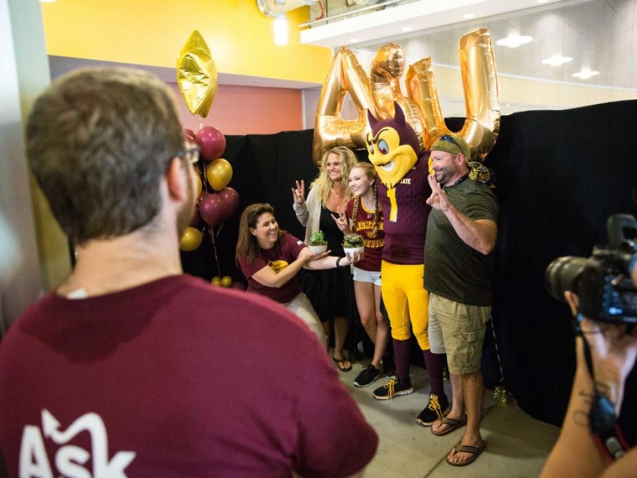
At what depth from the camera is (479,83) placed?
251cm

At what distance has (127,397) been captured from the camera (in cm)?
61

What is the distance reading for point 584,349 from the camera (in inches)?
32.4

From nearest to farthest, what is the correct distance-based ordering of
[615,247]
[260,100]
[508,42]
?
[615,247], [508,42], [260,100]

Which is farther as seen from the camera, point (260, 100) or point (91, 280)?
point (260, 100)

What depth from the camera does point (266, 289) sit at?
2730 mm

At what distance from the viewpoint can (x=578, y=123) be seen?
7.30 ft

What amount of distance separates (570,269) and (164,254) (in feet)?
2.44

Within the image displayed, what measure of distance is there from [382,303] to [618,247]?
221 centimetres

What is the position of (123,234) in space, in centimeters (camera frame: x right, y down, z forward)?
(-26, -1, 64)

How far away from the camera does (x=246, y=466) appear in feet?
2.05

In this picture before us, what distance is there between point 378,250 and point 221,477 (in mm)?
2334

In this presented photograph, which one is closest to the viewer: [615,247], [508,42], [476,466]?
[615,247]

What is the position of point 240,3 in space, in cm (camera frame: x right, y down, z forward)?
(-101, -303, 613)

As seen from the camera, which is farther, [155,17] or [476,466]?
[155,17]

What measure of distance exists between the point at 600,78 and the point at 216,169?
12.6 feet

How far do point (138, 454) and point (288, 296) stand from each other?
215 cm

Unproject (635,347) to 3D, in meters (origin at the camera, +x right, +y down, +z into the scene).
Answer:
(0.53, 0.18, 0.80)

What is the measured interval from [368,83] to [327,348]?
6.21ft

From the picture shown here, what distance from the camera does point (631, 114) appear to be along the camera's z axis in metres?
2.05

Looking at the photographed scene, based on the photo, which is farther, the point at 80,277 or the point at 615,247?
the point at 615,247

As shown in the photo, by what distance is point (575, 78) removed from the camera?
4.81 meters

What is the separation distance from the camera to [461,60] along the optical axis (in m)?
2.61
